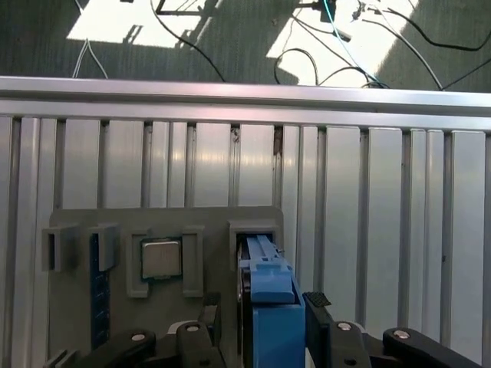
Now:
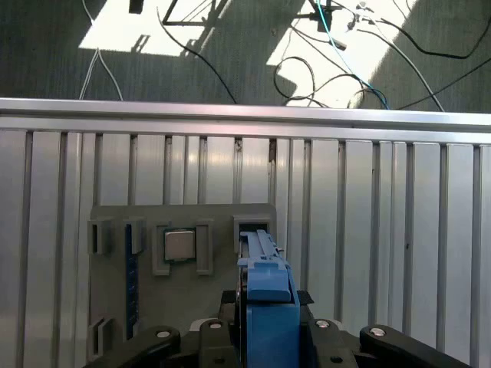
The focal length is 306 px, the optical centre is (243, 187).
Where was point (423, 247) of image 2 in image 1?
[464, 260]
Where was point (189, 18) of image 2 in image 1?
[185, 7]
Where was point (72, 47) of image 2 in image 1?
[60, 38]
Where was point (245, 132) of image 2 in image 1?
[243, 117]
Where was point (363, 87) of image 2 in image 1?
[368, 81]
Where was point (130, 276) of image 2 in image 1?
[97, 299]
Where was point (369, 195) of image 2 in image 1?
[398, 195]
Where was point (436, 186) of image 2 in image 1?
[480, 185]
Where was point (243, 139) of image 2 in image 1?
[241, 126]
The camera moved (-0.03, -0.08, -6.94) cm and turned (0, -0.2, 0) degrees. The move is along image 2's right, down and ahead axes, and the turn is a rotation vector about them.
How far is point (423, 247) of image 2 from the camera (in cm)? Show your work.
Match in image 1: (464, 260)
Lens distortion: small
Corrected for the turn = (464, 260) rotated by (0, 0.2, 0) degrees = (466, 260)
Parallax in x = 466 - 423 = 43 px
Pixels from centre = 466 - 243 = 223 px
Depth = (focal length × move right - pixels from centre × move ahead) / parallax = (306 × (-0.03) - 223 × (-6.94)) / 43 = (-9.18 - (-1547.62)) / 43 = 1538.44 / 43 = 35.8 cm
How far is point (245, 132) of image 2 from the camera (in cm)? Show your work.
Match in image 1: (243, 117)
Lens distortion: small
Corrected for the turn = (243, 117) rotated by (0, 0.2, 0) degrees = (244, 117)
Parallax in y = 117 - 132 = -15 px
Pixels from centre = 117 - 187 = -70 px
Depth = (focal length × move down - pixels from centre × move ahead) / parallax = (306 × (-0.08) - (-70) × (-6.94)) / (-15) = (-24.48 - 485.8) / (-15) = -510.28 / (-15) = 34.0 cm
